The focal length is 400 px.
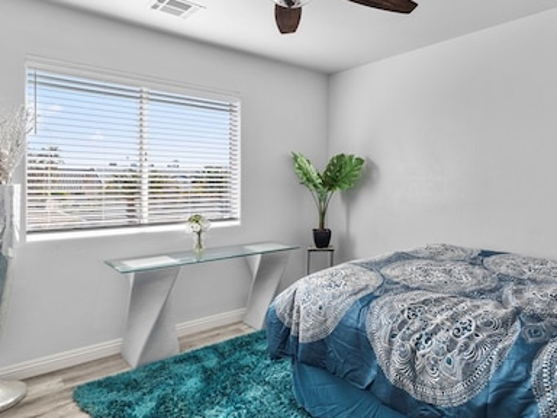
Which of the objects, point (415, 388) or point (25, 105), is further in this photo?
point (25, 105)

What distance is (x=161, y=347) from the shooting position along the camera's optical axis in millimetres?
3158

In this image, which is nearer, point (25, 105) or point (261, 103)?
point (25, 105)

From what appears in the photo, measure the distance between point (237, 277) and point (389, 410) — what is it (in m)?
2.28

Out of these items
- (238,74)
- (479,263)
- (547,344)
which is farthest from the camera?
(238,74)

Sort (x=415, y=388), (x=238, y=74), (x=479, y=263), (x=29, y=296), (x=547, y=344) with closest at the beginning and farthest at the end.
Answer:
(x=547, y=344) → (x=415, y=388) → (x=479, y=263) → (x=29, y=296) → (x=238, y=74)

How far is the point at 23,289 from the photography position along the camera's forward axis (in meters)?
3.05

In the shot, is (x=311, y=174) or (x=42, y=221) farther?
(x=311, y=174)

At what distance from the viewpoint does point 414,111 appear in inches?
136

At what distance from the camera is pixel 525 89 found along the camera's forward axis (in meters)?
2.65

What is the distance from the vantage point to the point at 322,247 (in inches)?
159

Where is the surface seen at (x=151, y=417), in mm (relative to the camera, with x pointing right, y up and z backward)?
(-652, -1117, -2404)

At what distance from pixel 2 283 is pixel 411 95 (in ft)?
10.6

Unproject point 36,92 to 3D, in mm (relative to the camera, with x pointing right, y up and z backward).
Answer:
(-1604, 812, -3020)

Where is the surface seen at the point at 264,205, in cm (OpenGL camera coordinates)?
(-10, 5, -405)

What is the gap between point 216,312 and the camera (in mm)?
3808

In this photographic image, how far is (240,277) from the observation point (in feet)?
12.8

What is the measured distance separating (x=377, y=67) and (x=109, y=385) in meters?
3.36

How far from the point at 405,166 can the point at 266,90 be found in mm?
1557

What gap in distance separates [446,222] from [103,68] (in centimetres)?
296

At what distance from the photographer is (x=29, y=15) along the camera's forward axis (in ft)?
9.57

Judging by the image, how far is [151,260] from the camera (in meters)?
3.25

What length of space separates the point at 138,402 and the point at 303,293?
1169mm
